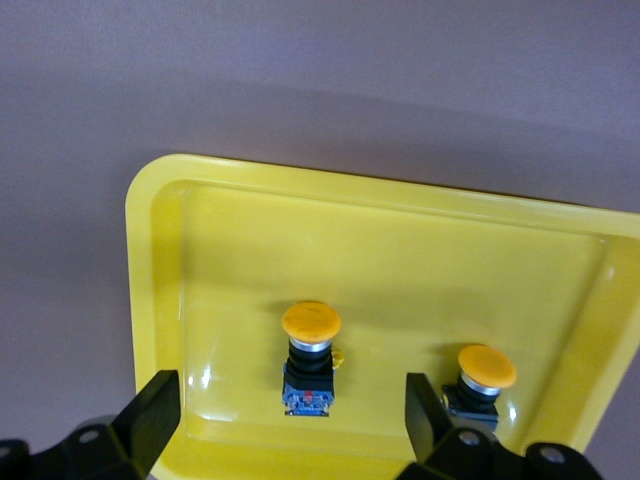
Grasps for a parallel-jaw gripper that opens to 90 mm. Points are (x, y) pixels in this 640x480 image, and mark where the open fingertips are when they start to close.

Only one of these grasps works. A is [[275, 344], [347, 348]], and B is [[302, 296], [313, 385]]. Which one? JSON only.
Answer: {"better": "A", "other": "finger_hits_object"}

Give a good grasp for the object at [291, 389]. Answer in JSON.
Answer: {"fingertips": [[269, 350], [348, 354]]}

